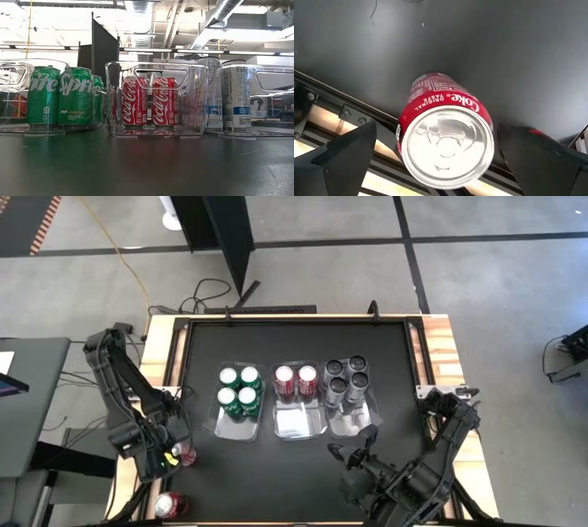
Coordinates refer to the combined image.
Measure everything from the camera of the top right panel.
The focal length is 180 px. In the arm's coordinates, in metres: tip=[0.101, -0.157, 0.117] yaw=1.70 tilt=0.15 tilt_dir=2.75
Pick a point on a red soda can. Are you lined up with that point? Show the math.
Red soda can: pixel (445, 135)
Going straight down, the gripper lands at: (436, 130)
Error right in the image: about 0.003 m
Error up in the image: about 0.001 m
Image right, in the arm's axes = (cos(yaw), sin(yaw)) = (cos(1.70), sin(1.70)) = (-0.129, 0.992)
Image up, in the arm's axes = (-sin(yaw), cos(yaw)) = (-0.992, -0.129)
Move = error right * image right + error up * image up = 0.003 * (-0.129, 0.992) + 0.001 * (-0.992, -0.129) = (-0.001, 0.003) m
New position = tip + move = (0.101, -0.157) + (-0.001, 0.003) = (0.100, -0.154) m
Length of the move = sqrt((-0.001)^2 + 0.003^2) = 0.003 m
Lined up (within 0.02 m)? 0.003 < 0.02, so yes
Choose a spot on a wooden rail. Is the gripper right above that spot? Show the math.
Wooden rail: pixel (326, 117)
Going straight down, the gripper lands at: (436, 130)
Error right in the image: about -0.124 m
Error up in the image: about -0.028 m, after correcting for the viewing angle (in raw pixels, the point is above the landing spot)
Image right, in the arm's axes = (cos(yaw), sin(yaw)) = (cos(1.70), sin(1.70)) = (-0.129, 0.992)
Image up, in the arm's axes = (-sin(yaw), cos(yaw)) = (-0.992, -0.129)
Move = error right * image right + error up * image up = -0.124 * (-0.129, 0.992) + (-0.028) * (-0.992, -0.129) = (0.044, -0.119) m
New position = tip + move = (0.101, -0.157) + (0.044, -0.119) = (0.145, -0.276) m
Length of the move = sqrt(0.044^2 + (-0.119)^2) = 0.127 m
Lined up (within 0.02 m)? 0.127 >= 0.02, so no
